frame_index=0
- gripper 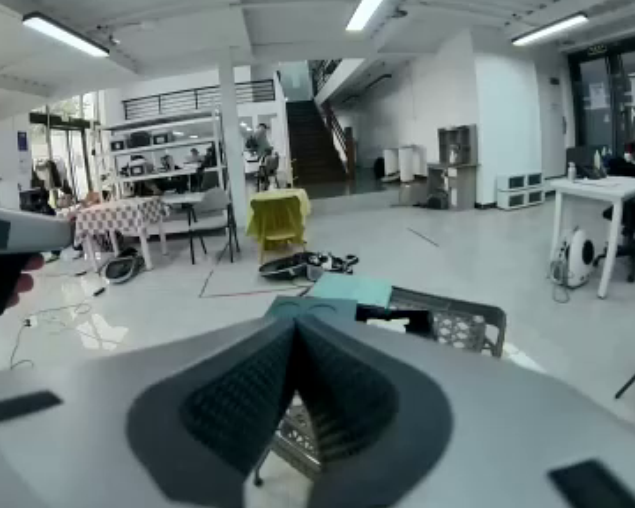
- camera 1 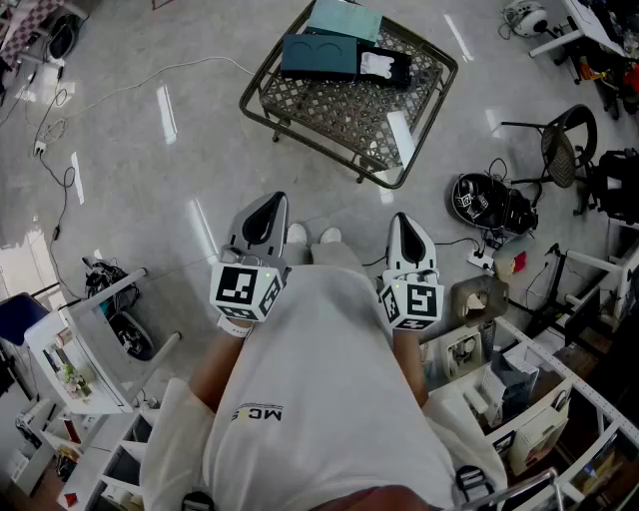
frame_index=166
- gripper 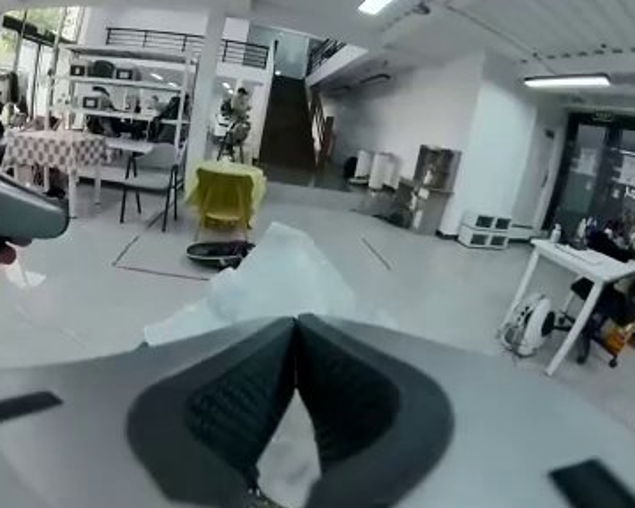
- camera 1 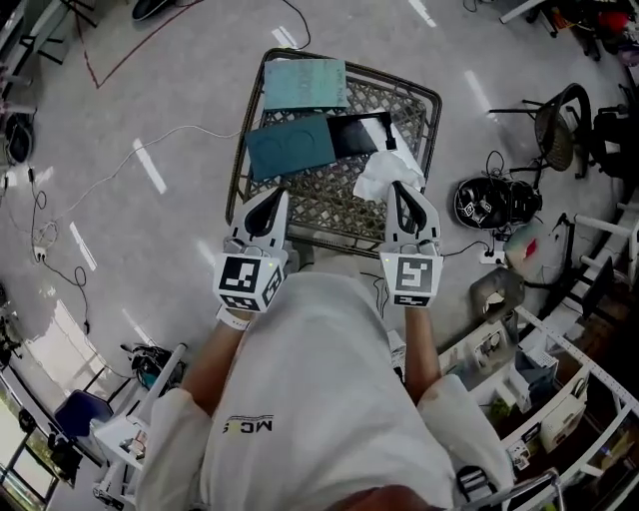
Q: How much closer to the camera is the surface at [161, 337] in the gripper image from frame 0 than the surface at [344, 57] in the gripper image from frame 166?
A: 287 centimeters
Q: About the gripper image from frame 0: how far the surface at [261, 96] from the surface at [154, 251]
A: Roughly 730 centimeters
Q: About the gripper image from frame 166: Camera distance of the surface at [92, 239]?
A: Roughly 186 centimeters
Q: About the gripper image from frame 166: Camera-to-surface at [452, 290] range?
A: Roughly 252 centimeters
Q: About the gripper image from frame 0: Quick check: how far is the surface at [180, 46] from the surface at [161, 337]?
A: Roughly 380 centimeters
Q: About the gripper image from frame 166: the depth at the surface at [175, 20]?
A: Roughly 563 centimeters
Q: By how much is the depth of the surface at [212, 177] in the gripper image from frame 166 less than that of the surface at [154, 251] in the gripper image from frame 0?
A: 114 centimeters
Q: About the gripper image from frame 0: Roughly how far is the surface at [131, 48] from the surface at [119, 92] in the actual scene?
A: Roughly 669 centimeters
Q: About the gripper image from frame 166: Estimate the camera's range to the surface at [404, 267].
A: Roughly 281 centimeters
